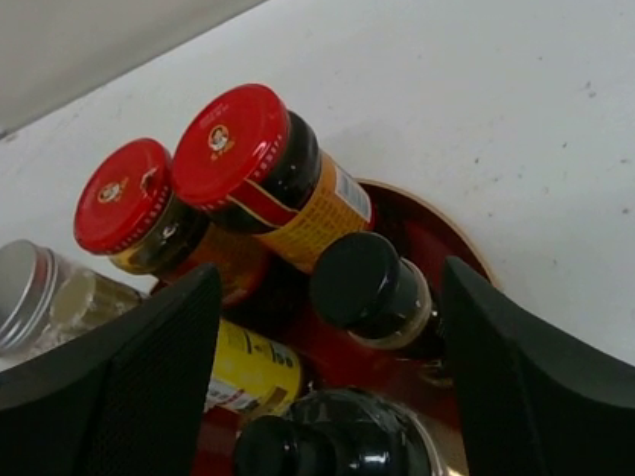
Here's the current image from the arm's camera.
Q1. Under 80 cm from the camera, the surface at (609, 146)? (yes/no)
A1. yes

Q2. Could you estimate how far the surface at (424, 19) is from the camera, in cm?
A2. Close to 44.5 cm.

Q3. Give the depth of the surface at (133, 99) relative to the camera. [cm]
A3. Looks like 65.8 cm.

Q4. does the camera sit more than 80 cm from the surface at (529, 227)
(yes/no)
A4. no

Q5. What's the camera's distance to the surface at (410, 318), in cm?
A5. Looks like 24.4 cm.

